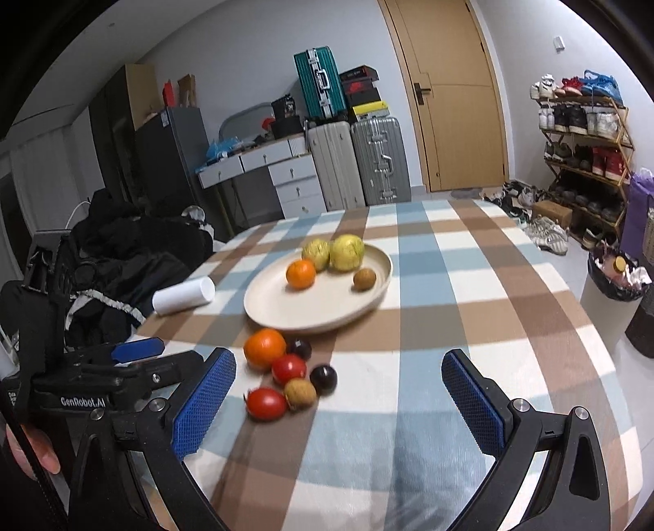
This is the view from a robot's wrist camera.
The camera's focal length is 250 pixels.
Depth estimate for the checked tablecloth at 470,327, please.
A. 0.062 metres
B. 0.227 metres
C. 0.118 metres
B
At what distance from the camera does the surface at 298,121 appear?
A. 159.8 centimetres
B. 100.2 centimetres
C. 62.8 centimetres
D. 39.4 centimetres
A
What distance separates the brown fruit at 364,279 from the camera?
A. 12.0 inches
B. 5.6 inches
A
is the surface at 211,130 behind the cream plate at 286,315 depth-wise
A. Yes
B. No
A
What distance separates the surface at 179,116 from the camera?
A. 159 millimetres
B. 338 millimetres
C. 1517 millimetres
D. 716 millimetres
C
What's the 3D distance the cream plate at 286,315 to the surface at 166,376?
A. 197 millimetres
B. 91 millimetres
A
